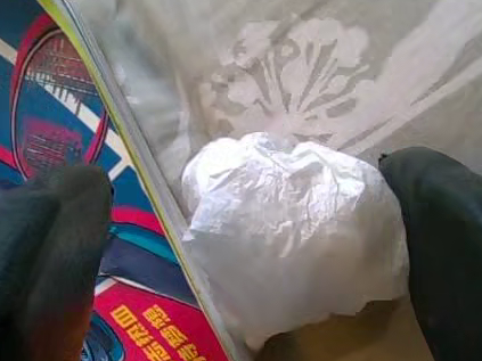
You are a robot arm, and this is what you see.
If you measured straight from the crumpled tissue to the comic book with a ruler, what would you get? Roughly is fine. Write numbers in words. Two inches
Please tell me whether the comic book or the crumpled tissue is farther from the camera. The comic book
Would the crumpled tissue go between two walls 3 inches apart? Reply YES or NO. YES
